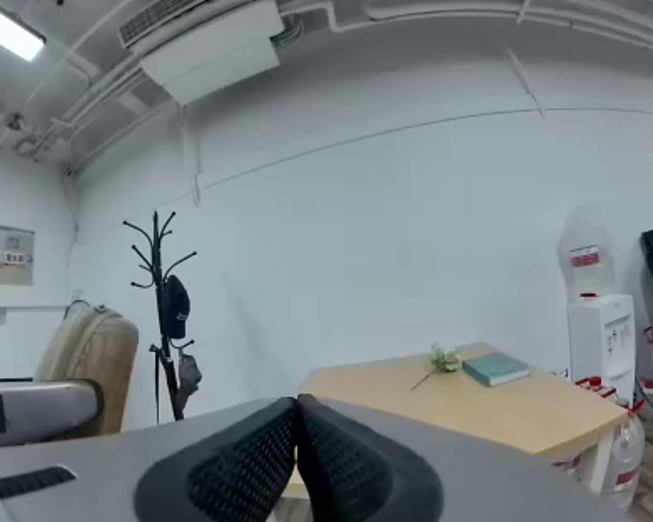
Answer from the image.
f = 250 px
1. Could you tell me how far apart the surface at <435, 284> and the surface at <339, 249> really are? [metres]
0.652 m
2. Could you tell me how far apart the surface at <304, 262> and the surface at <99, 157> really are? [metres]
2.843 m
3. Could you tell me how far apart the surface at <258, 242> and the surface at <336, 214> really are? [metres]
0.598 m
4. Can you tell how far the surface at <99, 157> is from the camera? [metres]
2.182 m
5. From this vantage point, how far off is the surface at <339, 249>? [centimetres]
168.8 cm
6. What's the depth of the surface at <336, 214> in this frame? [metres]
1.718 m
